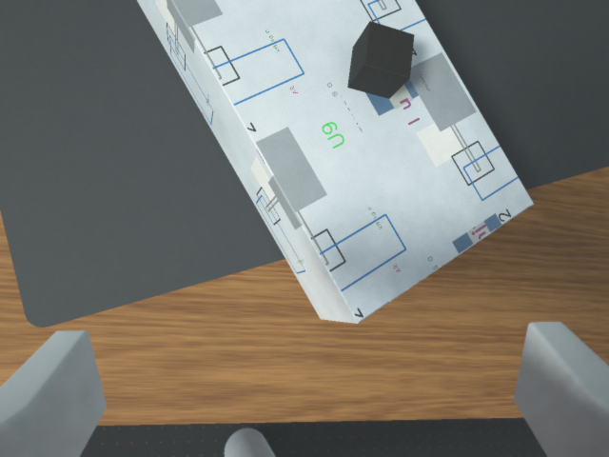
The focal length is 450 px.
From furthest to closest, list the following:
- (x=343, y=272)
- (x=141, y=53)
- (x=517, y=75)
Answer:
(x=517, y=75) → (x=141, y=53) → (x=343, y=272)

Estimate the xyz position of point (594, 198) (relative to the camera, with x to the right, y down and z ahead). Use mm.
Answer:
(254, -26, 390)

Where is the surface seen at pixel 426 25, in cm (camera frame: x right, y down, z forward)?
(7.8, -13.0, 28.5)

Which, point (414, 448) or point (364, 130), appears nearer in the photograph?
point (364, 130)

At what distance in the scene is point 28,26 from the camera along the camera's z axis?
0.956ft

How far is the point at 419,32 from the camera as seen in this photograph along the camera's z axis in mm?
282

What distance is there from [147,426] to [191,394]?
71.8cm

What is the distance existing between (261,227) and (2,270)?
6.24 inches

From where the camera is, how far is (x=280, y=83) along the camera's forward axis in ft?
0.828

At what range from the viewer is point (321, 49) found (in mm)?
262

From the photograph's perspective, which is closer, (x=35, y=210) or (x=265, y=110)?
(x=265, y=110)

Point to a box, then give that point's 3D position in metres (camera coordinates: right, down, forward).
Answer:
(342, 147), at (0.022, -0.047, 0.256)

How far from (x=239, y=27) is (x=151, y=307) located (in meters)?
0.177

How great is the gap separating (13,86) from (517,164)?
376 mm

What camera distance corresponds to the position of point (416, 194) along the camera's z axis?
26.3cm

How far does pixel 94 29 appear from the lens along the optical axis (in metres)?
0.302

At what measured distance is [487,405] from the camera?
1.091 feet

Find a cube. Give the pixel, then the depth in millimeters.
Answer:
(381, 60), 240 millimeters

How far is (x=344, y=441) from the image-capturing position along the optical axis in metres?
0.987
